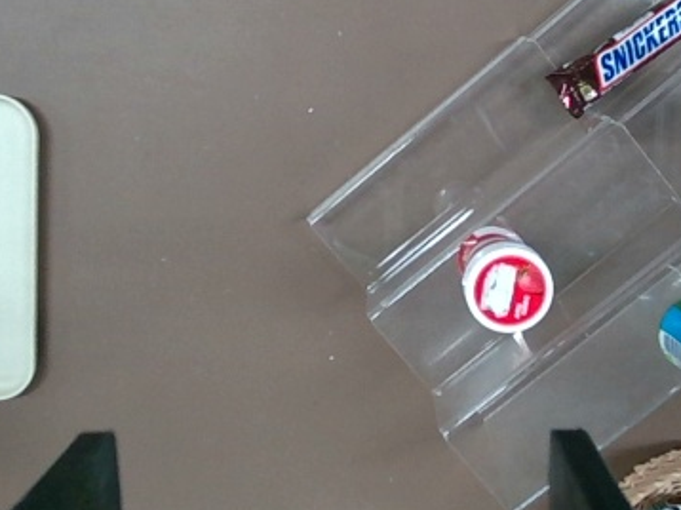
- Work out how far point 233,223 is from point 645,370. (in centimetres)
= 33
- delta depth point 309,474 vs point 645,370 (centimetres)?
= 15
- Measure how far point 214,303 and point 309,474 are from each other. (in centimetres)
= 16
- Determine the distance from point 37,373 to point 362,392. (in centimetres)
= 27
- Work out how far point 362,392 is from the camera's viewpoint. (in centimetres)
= 64
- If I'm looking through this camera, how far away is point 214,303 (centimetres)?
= 63
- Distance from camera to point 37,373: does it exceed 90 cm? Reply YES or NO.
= NO
